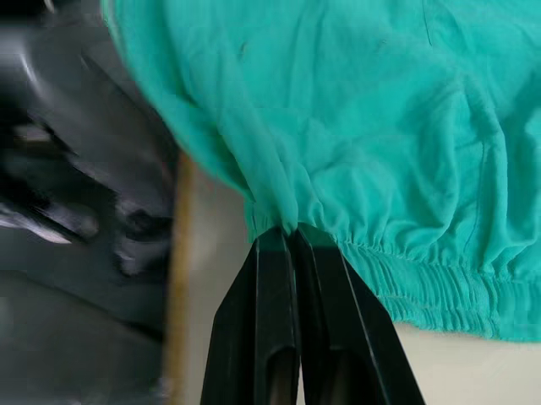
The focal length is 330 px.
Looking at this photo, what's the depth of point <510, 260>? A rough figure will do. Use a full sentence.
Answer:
From where the picture was taken, point <510, 260> is about 13 centimetres away.
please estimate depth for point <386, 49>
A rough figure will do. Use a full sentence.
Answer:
The depth of point <386, 49> is 14 centimetres.
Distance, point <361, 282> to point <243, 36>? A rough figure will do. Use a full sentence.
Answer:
The actual distance between point <361, 282> and point <243, 36> is close to 11 centimetres.
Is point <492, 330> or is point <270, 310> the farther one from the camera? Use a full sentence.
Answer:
Measured from the camera, the farther of point <492, 330> and point <270, 310> is point <492, 330>.
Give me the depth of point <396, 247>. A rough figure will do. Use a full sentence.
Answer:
Point <396, 247> appears at a camera distance of 12 centimetres.
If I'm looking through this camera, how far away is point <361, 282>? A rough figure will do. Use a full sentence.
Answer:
Point <361, 282> has a depth from the camera of 7 centimetres.
